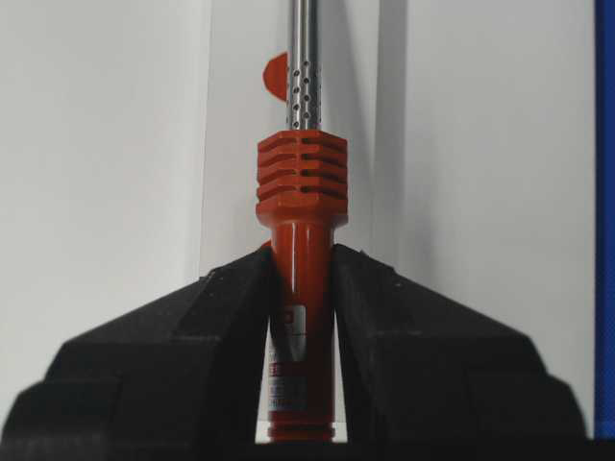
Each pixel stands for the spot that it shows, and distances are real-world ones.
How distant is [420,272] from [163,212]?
0.09 metres

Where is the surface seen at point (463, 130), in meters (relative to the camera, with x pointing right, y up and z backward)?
(0.057, 0.039, -0.223)

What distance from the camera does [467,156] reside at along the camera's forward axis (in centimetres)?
22.2

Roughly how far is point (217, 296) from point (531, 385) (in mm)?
53

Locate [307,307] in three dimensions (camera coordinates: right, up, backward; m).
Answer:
(0.001, -0.016, -0.147)

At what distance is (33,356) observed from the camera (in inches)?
8.26

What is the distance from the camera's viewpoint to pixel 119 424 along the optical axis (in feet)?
0.22

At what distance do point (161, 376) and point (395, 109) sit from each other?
16.8cm

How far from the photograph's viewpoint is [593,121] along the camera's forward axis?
225mm

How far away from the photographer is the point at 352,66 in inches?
7.96

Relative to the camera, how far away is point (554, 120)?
0.23m

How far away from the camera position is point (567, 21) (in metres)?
0.23

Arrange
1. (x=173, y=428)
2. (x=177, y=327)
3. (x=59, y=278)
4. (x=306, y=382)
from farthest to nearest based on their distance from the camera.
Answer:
1. (x=59, y=278)
2. (x=306, y=382)
3. (x=177, y=327)
4. (x=173, y=428)

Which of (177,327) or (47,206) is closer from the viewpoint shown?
(177,327)

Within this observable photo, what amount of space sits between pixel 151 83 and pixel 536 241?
14.6cm

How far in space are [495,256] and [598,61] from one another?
0.08 metres

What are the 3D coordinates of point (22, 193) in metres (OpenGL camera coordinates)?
(-0.096, 0.016, -0.214)

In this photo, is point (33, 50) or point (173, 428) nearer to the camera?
point (173, 428)

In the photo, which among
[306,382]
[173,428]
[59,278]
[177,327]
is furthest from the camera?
[59,278]

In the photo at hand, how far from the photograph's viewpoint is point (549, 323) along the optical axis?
0.22 meters

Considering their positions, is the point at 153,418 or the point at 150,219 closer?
the point at 153,418

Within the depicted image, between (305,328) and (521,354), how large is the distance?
72 mm

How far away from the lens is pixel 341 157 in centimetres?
15.7
